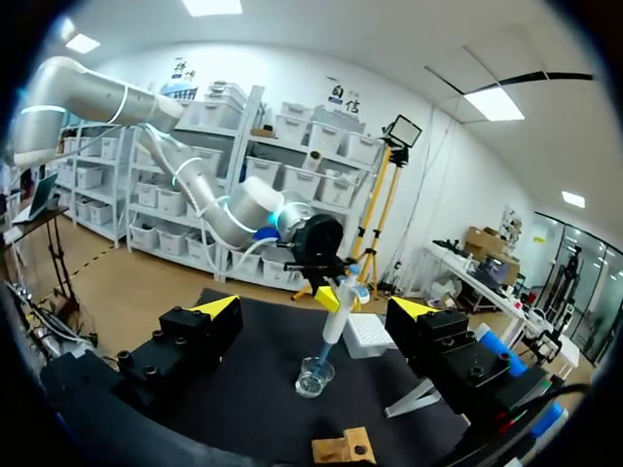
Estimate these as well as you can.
Of pixel column 195, row 287 and pixel column 314, row 94, the one sitting further away is pixel column 314, row 94.
Out of pixel column 381, row 133 and pixel column 149, row 164, the one further from the camera is pixel column 381, row 133.
The camera is separated from pixel column 274, row 107 by 1.88 m.
